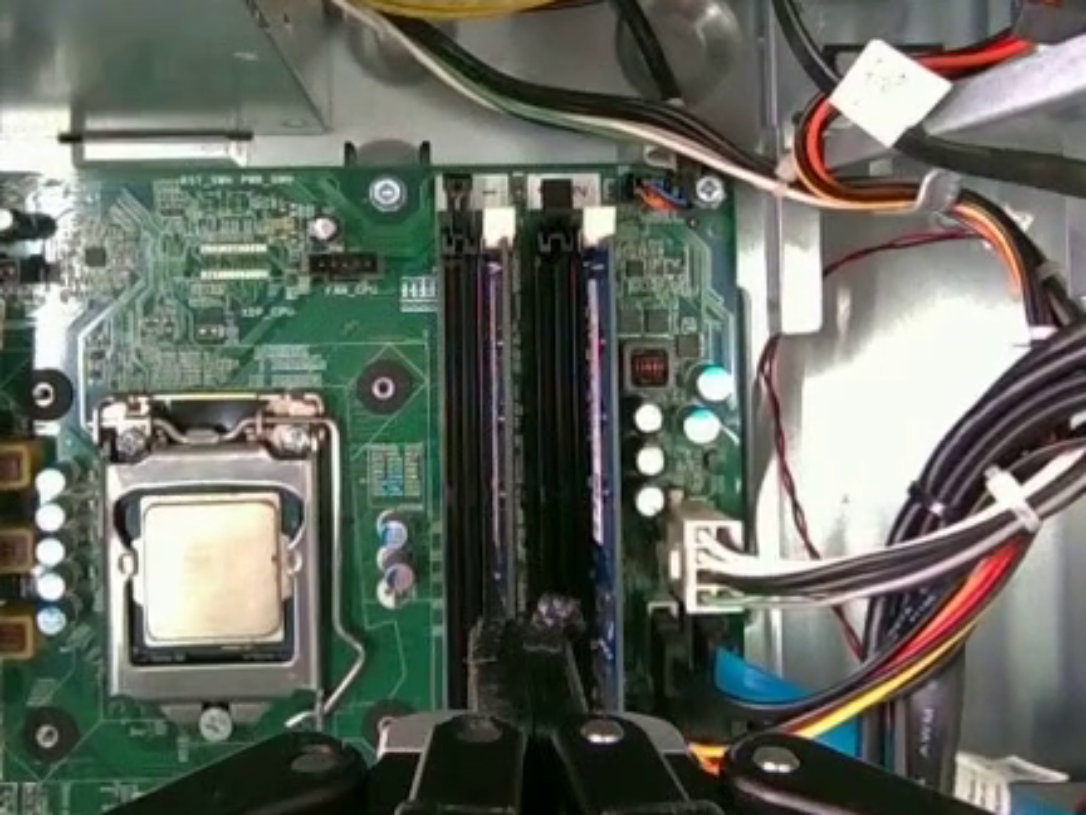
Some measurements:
Teleop here, how wide is the square metal processor socket near <207, 584> so I can set the jaws?
A) 10.3 cm
B) 4.5 cm
C) 3.0 cm
D) 6.8 cm
-> C)
Need the closer of the white printed label near <883, 94> and the square metal processor socket near <207, 584> to the camera.
A) the square metal processor socket
B) the white printed label
-> B)
